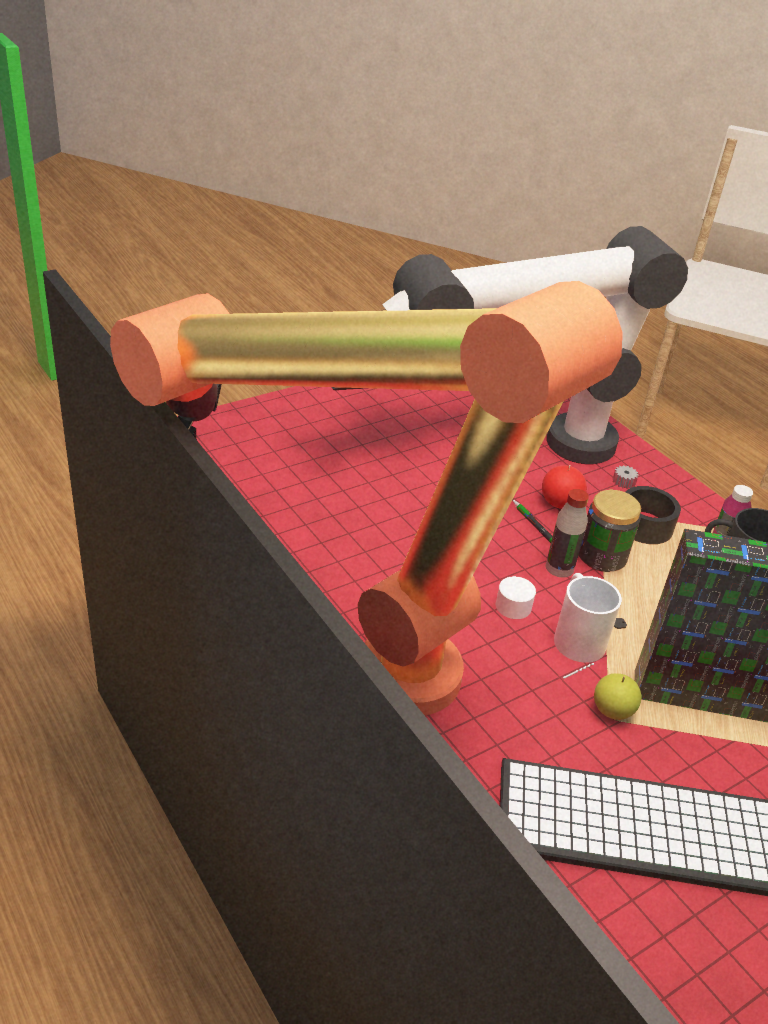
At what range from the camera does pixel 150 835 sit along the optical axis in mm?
1881

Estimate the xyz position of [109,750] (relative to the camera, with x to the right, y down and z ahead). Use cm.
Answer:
(-54.8, 47.6, 202.2)

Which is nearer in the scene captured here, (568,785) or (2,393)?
(568,785)

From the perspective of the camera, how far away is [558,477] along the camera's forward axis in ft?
5.485

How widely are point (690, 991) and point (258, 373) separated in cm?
81.3

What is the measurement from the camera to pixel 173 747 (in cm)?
170.9

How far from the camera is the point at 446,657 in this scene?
1.370 meters

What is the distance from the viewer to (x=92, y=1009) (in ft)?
5.339

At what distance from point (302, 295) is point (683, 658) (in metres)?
2.592

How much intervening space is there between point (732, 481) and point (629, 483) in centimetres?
132.3

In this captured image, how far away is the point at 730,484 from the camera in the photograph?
2.936m

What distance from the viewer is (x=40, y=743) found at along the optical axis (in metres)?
2.021

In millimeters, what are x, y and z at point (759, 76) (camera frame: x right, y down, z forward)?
(1225, -1421, 3307)

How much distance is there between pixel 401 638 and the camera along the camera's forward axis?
4.108 feet

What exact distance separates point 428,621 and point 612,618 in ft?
0.990

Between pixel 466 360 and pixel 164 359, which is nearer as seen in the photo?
pixel 466 360

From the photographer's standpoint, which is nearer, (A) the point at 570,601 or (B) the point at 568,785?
(B) the point at 568,785
